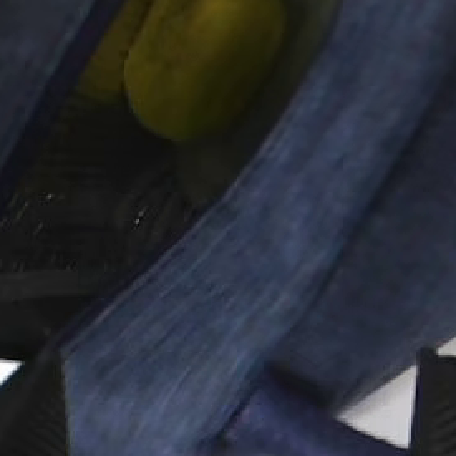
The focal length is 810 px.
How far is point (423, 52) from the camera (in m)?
0.157
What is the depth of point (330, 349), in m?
0.176
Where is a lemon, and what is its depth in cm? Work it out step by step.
Position in the image: (206, 48)
Edges: (146, 17), (266, 77)
Span in pixels = √((266 − 146)² + (77 − 17)²) = 134 px
Real span ≈ 4.7 cm
Distance = focal length × real span ÷ span in pixels = 810 × 4.7 ÷ 134 = 28.4 cm
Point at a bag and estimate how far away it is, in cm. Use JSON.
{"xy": [415, 173], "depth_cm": 17.1}
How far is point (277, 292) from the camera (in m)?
0.166
